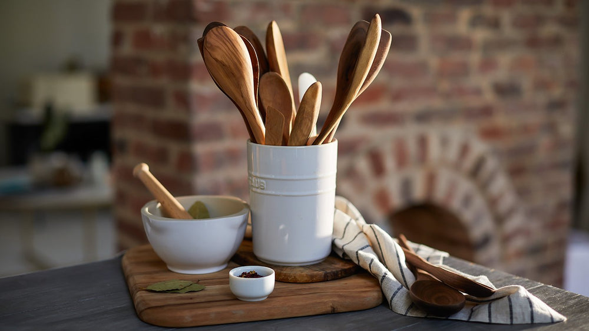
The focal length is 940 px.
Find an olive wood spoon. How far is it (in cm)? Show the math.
Pixel: (352, 72)
Endpoints: (320, 143), (377, 14)
Size in the image = sqrt((377 - 320)**2 + (143 - 14)**2) = 141 px
Real size ~ 17.8 cm
Depth = focal length * real size / size in the image = 940 * 17.8 / 141 = 118.7 cm
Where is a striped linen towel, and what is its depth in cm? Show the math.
Pixel: (401, 279)
Endpoints: (333, 235), (564, 320)
Size in the image = sqrt((564 - 333)**2 + (320 - 235)**2) = 246 px
Real size ~ 31.8 cm
Depth = focal length * real size / size in the image = 940 * 31.8 / 246 = 121.5 cm
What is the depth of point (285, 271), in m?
1.21
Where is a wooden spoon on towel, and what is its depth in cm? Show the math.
Pixel: (449, 276)
Endpoints: (403, 250), (490, 295)
Size in the image = sqrt((490 - 403)**2 + (295 - 250)**2) = 98 px
Real size ~ 12.3 cm
Depth = focal length * real size / size in the image = 940 * 12.3 / 98 = 118.0 cm
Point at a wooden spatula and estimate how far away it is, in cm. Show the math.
Pixel: (277, 100)
Endpoints: (267, 72), (287, 143)
Size in the image = sqrt((287 - 267)**2 + (143 - 72)**2) = 74 px
Real size ~ 9.6 cm
Depth = focal length * real size / size in the image = 940 * 9.6 / 74 = 121.9 cm
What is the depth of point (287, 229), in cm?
121.8
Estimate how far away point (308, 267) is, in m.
1.23
